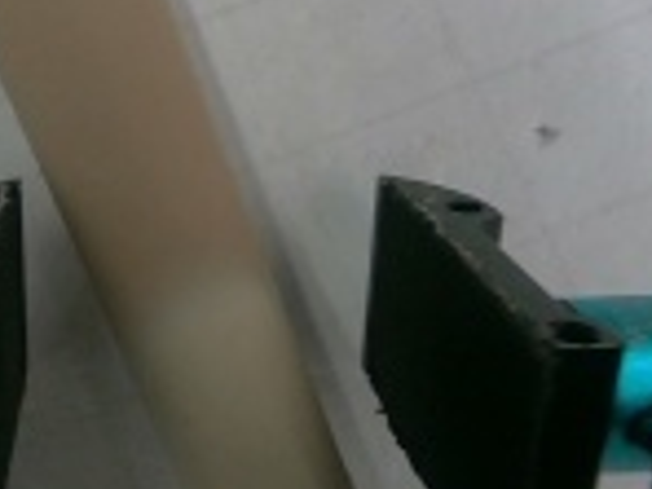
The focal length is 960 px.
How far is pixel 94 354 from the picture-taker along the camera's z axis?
0.108m

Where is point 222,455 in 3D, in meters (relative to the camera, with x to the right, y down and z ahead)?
(-0.008, 0.017, 0.076)

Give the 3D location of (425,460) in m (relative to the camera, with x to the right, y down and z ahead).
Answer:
(0.008, 0.019, 0.089)

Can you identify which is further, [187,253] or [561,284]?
[561,284]

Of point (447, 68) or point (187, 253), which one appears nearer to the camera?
point (187, 253)

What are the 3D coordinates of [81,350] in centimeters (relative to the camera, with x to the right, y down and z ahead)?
(-2.8, 1.2, 10.7)

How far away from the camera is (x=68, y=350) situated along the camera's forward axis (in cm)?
10.7

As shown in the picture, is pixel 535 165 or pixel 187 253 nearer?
pixel 187 253

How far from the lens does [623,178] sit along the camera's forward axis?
0.122m

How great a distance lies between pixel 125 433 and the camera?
0.107 metres

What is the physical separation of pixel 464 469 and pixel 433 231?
2.0cm

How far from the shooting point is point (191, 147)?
0.083m

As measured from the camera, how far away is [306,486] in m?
0.076

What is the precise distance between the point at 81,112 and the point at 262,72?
3.9 cm

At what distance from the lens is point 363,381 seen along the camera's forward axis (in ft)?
0.363

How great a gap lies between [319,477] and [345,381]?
0.034 meters

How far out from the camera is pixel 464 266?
82 mm

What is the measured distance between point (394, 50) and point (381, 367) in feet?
0.139

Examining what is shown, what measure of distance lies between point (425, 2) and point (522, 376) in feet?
0.201

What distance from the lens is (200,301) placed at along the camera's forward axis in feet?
0.257

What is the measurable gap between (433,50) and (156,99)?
0.158 feet
